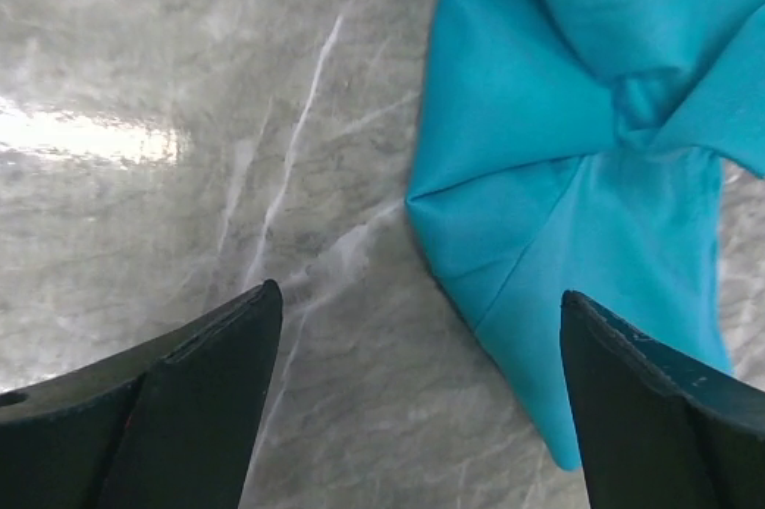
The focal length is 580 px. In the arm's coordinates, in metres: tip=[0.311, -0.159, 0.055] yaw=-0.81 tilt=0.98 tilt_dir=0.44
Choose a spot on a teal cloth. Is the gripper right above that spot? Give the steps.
Teal cloth: at (637, 31)
Going straight down, the gripper lands at: (367, 289)
Error right in the image ≈ 0.068 m
Error up in the image ≈ 0.080 m
Image right, in the arm's axes = (cos(yaw), sin(yaw)) = (cos(-0.81), sin(-0.81)) = (0.689, -0.724)
Image up, in the arm's axes = (-sin(yaw), cos(yaw)) = (0.724, 0.689)
Move = error right × image right + error up × image up = 0.068 × (0.689, -0.724) + 0.080 × (0.724, 0.689) = (0.105, 0.006) m
New position = tip + move = (0.311, -0.159) + (0.105, 0.006) = (0.416, -0.153) m
Distance to move = √(0.105² + 0.006²) = 0.105 m
Lined up (within 0.02 m)? 0.105 ≥ 0.02, so no
